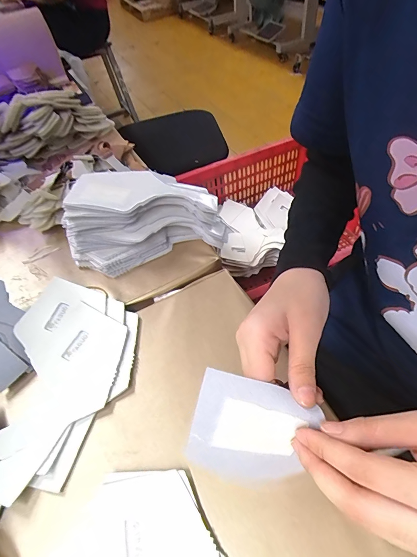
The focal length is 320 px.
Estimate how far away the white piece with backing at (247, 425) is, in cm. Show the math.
Endpoints: (200, 389), (324, 420)
Real size: about 8.6 cm
Size in the image = sqrt((324 - 200)^2 + (420 - 389)^2) = 128 px
Depth = focal length * real size / size in the image = 320 * 8.6 / 128 = 21.5 cm
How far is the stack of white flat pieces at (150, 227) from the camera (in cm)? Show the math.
Endpoints: (62, 225), (229, 227)
Real size: about 22.1 cm
Size in the image = sqrt((229 - 62)^2 + (227 - 225)^2) = 167 px
Depth = focal length * real size / size in the image = 320 * 22.1 / 167 = 42.3 cm
